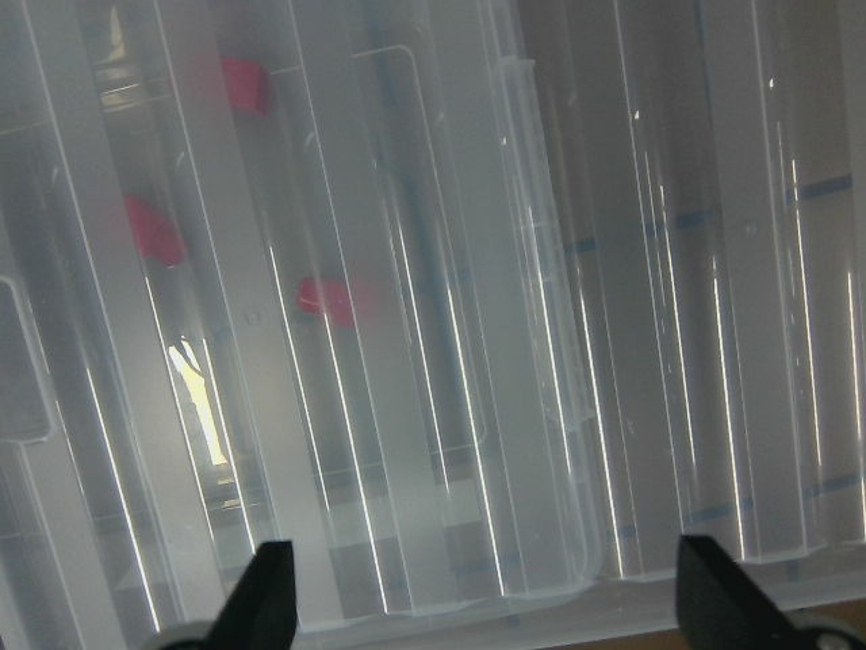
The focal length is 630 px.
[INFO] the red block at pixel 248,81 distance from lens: 31.0 centimeters.
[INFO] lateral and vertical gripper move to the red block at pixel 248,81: Left: 10.6 centimeters, up: 16.4 centimeters.
